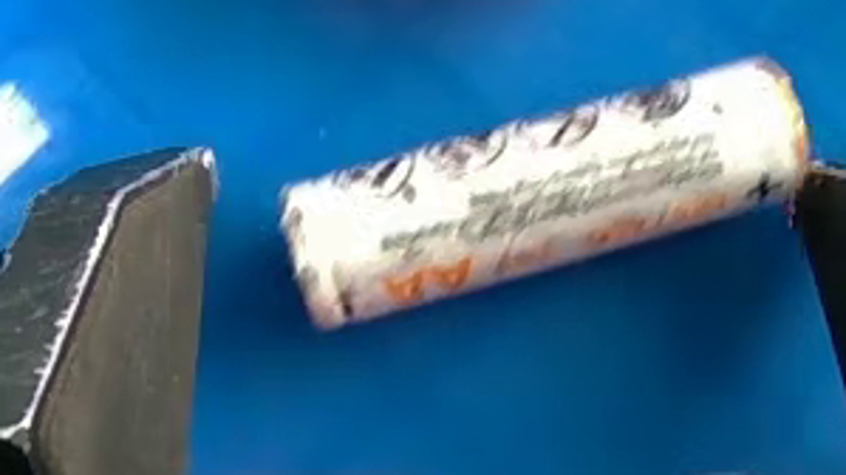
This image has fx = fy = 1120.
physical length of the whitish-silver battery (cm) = 4.7
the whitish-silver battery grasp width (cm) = 1.4
